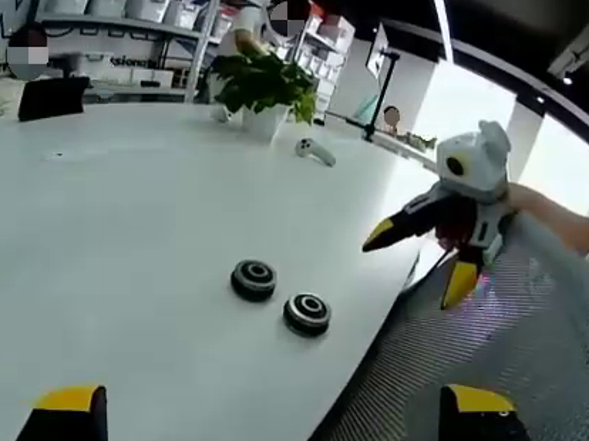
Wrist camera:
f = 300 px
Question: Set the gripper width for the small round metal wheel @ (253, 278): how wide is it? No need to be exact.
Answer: It's about 4 cm across.

